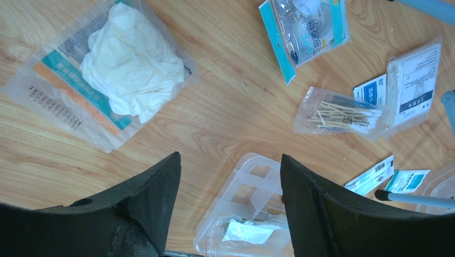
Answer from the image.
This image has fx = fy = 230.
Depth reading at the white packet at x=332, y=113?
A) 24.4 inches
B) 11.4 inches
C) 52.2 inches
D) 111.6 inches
B)
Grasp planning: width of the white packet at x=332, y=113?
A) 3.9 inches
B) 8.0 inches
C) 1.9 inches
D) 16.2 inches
C)
